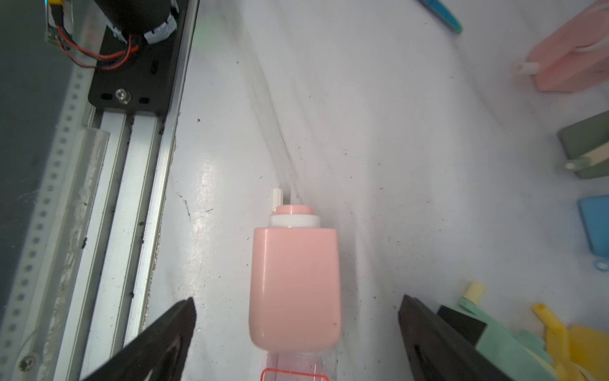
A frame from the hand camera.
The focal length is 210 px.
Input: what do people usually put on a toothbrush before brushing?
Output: toothpaste
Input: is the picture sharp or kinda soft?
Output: it's a bit soft and blurry, especially around the edges.
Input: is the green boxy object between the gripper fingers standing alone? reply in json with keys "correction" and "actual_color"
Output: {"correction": "the boxy object between the fingers isn't green", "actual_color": "pink"}
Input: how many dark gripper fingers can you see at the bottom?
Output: two
Input: distance camera the spot @ x=295, y=281
Answer in centimeters. Round it. Just the number.
Output: 12
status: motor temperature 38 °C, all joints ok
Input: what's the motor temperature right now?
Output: 38 °C
